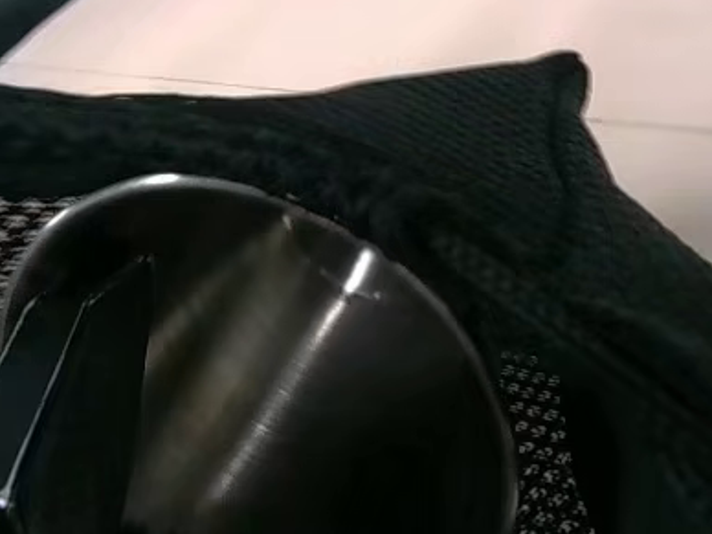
Question: Does the camera see the spot at pixel (33, 375) at a greater distance than the spot at pixel (182, 496)?
Answer: No.

Question: What's the distance to the spot at pixel (44, 65) from the camera position, in inches? A rough figure will do.
Answer: 21 inches.

Question: how far is it the spot at pixel (182, 496) to the spot at pixel (558, 472)
(in inches) A rough figure will do.
Answer: 2 inches.

Question: What's the range from the camera to the spot at pixel (89, 144), in inches? A rough figure will do.
Answer: 3 inches.

